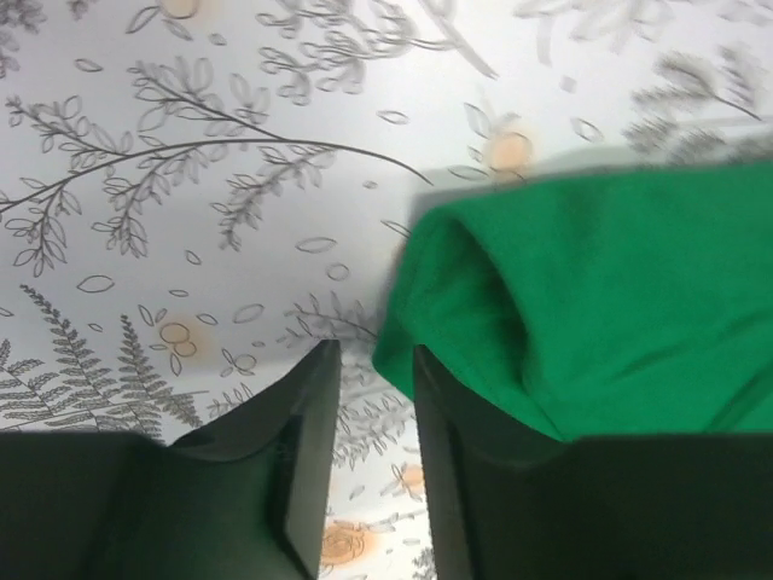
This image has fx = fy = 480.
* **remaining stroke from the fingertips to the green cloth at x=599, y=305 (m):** 0.006
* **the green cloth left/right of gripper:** right
